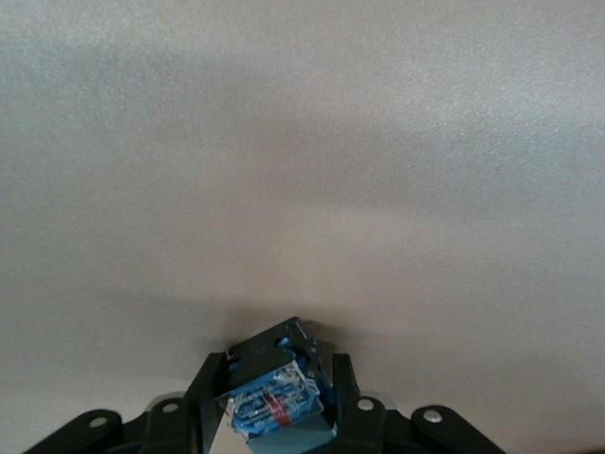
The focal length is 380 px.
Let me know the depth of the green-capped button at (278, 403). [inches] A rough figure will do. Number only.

5

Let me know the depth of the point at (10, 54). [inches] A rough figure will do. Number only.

5

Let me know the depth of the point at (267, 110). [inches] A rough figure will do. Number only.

5

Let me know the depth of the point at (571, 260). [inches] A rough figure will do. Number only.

6

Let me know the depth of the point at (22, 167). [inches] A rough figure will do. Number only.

5

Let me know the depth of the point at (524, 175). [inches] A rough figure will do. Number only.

5

